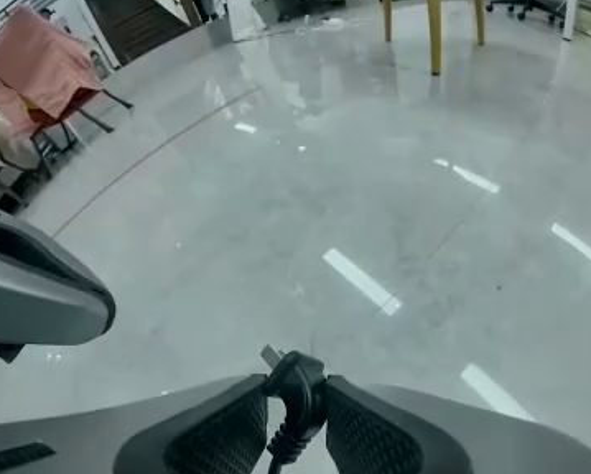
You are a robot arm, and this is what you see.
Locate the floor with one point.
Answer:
column 488, row 193
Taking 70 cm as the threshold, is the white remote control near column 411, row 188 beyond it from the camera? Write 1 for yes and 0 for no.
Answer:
Not in view.
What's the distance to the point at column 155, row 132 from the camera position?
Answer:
About 86.2 cm.
